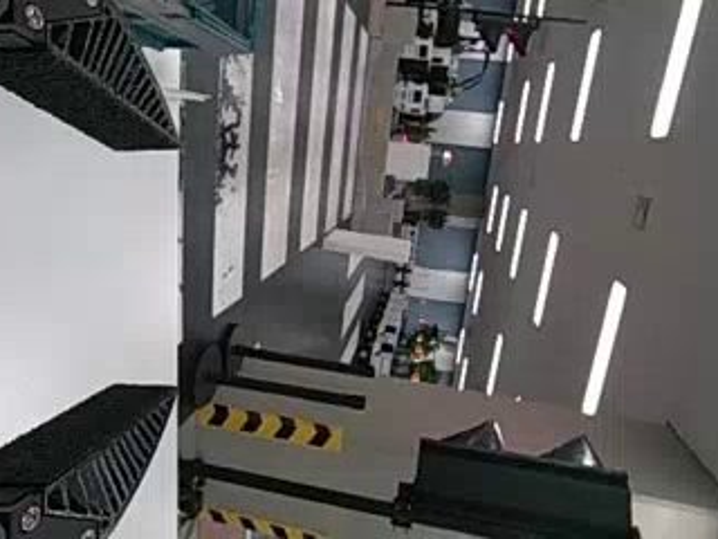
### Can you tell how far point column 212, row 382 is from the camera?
about 2.59 meters

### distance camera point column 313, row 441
about 2.52 meters

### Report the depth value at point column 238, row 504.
about 2.71 meters

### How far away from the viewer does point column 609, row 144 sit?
about 4.81 meters

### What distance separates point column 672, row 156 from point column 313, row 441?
about 3.12 meters

